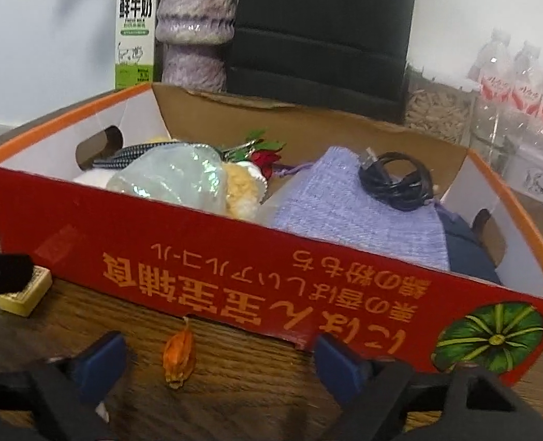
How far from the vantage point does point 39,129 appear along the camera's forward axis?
0.707ft

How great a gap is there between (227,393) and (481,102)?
52.7 centimetres

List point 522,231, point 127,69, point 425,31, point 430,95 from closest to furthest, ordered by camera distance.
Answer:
point 522,231 < point 430,95 < point 425,31 < point 127,69

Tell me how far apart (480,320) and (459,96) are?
0.436 m

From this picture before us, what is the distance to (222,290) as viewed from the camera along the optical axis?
0.174 m

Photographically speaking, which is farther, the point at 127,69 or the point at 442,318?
the point at 127,69

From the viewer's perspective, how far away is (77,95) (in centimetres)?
76.7

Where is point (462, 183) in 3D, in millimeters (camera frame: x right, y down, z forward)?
(180, -37, 329)

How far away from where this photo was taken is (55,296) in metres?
0.191

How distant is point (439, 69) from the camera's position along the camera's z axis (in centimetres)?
57.0

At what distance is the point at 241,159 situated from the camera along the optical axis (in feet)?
1.020

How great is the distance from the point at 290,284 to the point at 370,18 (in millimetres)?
452

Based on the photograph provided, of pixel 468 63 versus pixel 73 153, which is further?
pixel 468 63

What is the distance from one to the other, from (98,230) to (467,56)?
0.625 meters

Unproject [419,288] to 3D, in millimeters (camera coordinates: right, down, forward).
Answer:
(62, 27, 151)

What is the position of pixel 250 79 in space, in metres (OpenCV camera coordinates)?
(-0.027, -0.211, 0.551)

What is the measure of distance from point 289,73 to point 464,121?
265 mm

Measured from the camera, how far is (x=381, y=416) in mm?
67

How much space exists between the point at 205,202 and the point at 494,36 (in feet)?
1.892

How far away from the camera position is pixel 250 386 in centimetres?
16.6

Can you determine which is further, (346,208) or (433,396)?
(346,208)

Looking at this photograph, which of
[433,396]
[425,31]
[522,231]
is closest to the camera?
[433,396]

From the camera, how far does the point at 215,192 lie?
0.182 meters
